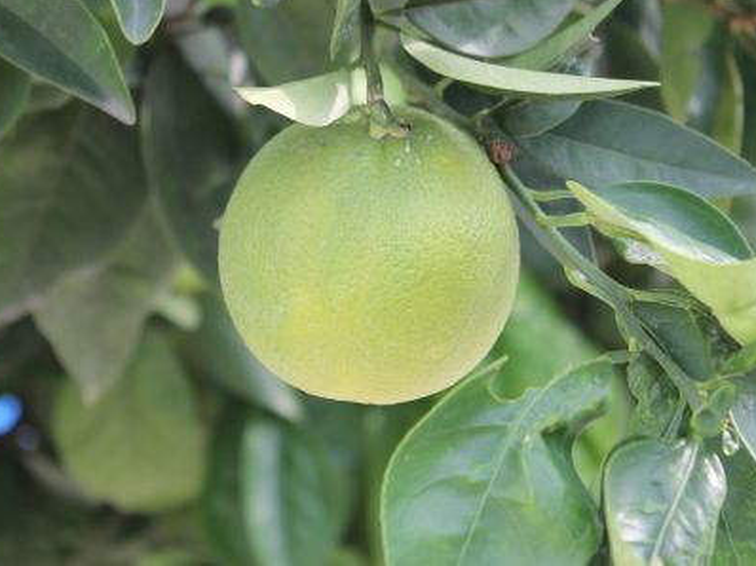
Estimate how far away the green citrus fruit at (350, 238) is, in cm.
58.5
